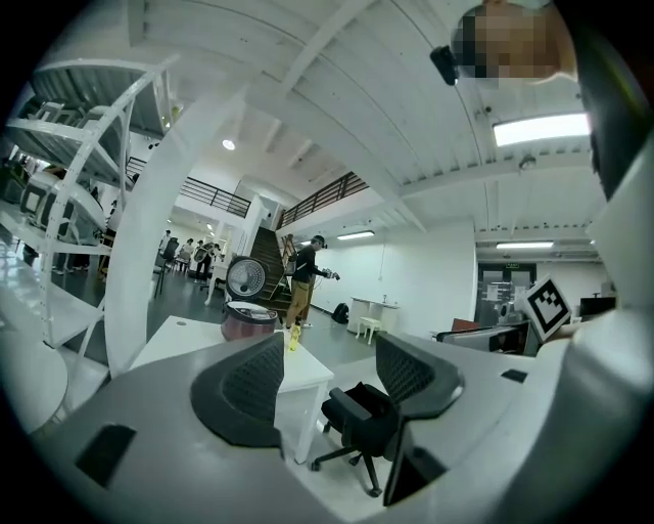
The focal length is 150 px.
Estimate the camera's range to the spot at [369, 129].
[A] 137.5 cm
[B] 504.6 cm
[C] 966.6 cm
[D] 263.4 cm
A
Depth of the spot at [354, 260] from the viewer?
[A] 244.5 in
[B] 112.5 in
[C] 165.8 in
C
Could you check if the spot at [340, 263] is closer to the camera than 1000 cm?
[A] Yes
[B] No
A
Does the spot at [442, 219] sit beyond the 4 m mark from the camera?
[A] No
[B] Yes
A
